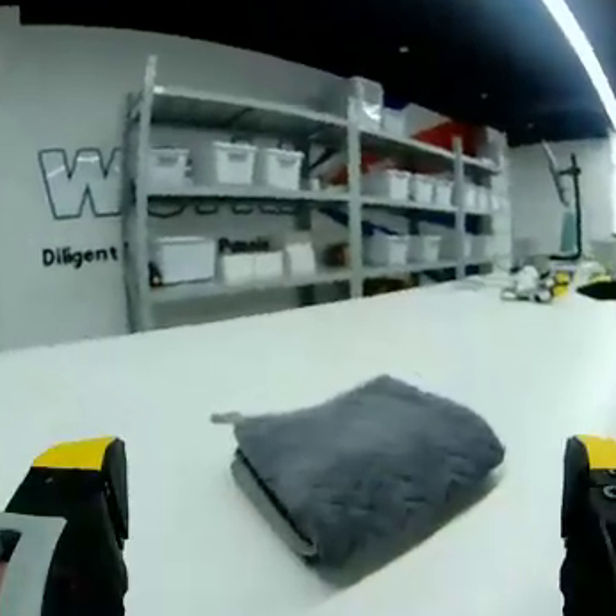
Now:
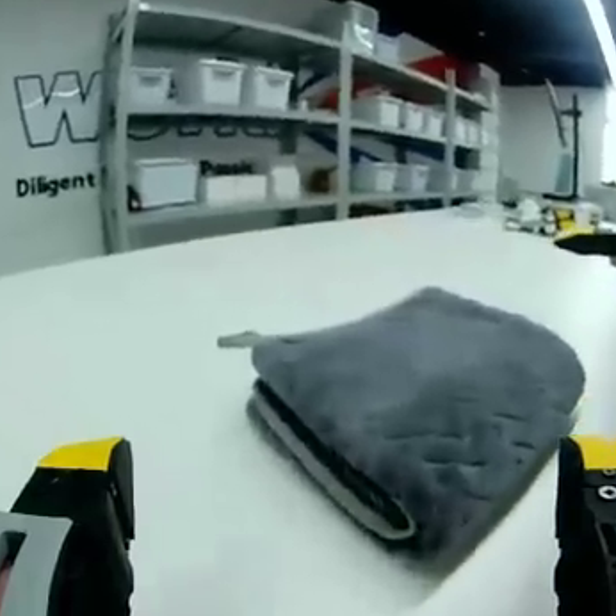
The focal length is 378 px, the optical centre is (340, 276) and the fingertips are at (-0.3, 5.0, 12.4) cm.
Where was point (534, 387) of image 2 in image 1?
[437, 456]
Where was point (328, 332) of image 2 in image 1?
[292, 413]
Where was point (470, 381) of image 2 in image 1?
[381, 450]
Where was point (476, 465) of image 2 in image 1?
[367, 509]
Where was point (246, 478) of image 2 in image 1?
[223, 518]
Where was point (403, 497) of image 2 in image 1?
[309, 527]
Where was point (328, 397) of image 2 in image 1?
[277, 461]
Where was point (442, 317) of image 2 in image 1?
[385, 401]
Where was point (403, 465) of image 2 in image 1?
[312, 505]
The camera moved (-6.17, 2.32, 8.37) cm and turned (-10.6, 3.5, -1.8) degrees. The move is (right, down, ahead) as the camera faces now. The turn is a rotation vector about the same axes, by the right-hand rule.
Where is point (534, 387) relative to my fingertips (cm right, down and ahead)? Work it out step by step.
In image 1: (437, 456)
Lens distortion: too large to triangulate
Estimated depth ≈ 19.9 cm
Right of the camera ≈ 11.7 cm
Down from the camera ≈ 6.7 cm
From the fingertips = (right, down, depth) - fingertips = (11.7, 6.7, 19.9) - (-0.3, 5.0, 12.4) = (12.0, 1.7, 7.5) cm
Would closing now pinch that exact spot? no
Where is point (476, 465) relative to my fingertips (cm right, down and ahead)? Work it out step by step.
In image 1: (367, 509)
Lens distortion: too large to triangulate
Estimated depth ≈ 14.7 cm
Right of the camera ≈ 6.1 cm
Down from the camera ≈ 8.5 cm
From the fingertips = (right, down, depth) - fingertips = (6.1, 8.5, 14.7) - (-0.3, 5.0, 12.4) = (6.4, 3.5, 2.3) cm
Would closing now pinch that exact spot? no
